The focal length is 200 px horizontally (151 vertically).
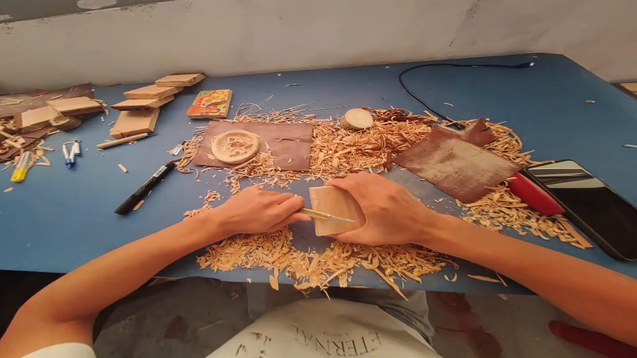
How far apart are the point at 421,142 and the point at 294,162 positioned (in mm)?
223

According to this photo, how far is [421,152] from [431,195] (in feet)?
0.311

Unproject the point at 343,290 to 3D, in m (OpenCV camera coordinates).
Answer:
(0.054, 0.366, 0.557)

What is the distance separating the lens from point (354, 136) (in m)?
0.379

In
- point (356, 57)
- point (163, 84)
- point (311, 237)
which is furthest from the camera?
point (356, 57)

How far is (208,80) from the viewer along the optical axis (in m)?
0.480

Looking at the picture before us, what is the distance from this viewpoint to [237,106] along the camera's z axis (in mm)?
419

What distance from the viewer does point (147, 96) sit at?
36.7 cm

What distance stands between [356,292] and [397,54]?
77.7 centimetres

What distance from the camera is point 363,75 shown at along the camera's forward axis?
1.560 ft

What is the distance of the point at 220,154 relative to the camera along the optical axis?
13.52 inches

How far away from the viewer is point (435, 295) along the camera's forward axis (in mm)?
1067

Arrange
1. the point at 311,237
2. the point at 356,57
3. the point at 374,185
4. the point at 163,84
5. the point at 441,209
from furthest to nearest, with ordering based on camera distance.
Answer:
1. the point at 356,57
2. the point at 163,84
3. the point at 441,209
4. the point at 311,237
5. the point at 374,185

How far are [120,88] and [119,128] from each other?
0.938 feet

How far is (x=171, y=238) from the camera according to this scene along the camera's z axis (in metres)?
0.241

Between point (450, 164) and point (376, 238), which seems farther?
point (450, 164)

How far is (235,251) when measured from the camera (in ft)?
0.946

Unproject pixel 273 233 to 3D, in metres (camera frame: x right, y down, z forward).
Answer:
(-0.069, 0.109, 0.303)

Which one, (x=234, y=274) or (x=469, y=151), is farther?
(x=469, y=151)

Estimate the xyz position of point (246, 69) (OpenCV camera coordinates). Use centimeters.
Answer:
(-19.5, -40.2, 47.9)

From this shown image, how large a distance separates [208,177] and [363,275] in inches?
12.10

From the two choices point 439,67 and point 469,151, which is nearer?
point 469,151

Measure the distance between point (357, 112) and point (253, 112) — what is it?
0.223 m
